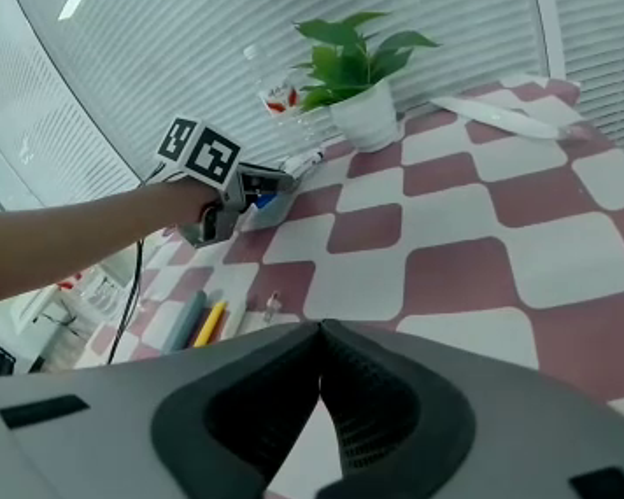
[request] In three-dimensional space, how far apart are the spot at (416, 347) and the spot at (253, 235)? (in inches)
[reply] 13.5 in
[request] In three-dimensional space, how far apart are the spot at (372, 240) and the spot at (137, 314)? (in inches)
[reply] 15.9 in
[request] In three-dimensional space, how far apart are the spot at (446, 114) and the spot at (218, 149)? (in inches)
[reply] 13.4 in
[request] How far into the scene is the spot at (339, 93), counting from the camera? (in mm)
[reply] 320 mm
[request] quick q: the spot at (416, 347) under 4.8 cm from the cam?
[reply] No
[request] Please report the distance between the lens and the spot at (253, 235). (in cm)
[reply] 40.0 cm
